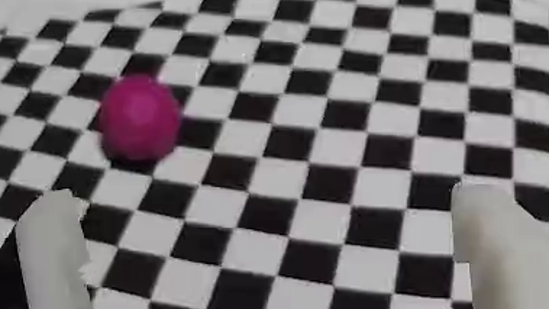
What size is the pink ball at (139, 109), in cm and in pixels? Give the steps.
Physical size ≈ 3.6 cm
Edges: (139, 74), (139, 164)
Apparent size = 164 − 74 = 90 px
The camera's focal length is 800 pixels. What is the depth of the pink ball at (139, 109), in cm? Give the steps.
Distance from the camera = focal length × physical size / apparent size = 800 × 3.6 / 90 = 32.0 cm
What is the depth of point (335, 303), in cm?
25.5
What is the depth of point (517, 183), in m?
0.30
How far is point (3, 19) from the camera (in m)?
0.39
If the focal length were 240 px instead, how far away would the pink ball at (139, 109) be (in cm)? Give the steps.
Distance from the camera = focal length × physical size / apparent size = 240 × 3.6 / 90 = 9.6 cm
